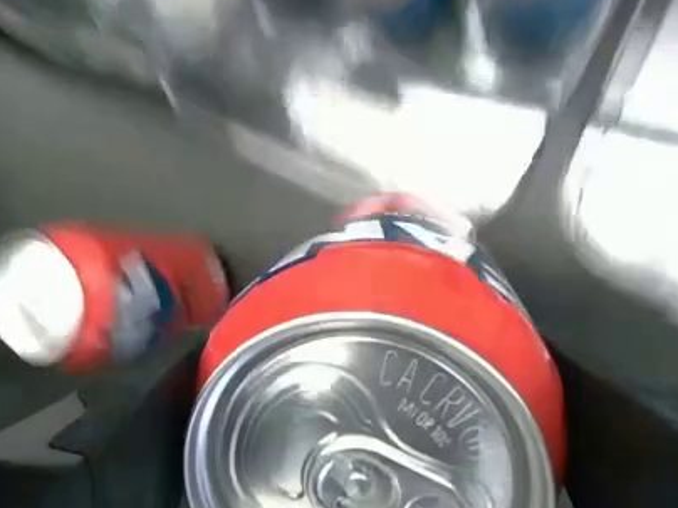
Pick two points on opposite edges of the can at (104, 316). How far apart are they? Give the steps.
Real size: about 6.4 cm
Endpoints: (104, 230), (104, 364)
Size in pixels = 364 - 230 = 134 px
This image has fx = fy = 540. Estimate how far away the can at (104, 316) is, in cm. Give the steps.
Depth = focal length * real size / size in pixels = 540 * 6.4 / 134 = 25.8 cm
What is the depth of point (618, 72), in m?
0.27
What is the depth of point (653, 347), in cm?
26.0
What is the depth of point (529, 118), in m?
0.28
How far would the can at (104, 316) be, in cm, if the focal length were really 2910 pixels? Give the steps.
Depth = focal length * real size / size in pixels = 2910 * 6.4 / 134 = 139.0 cm
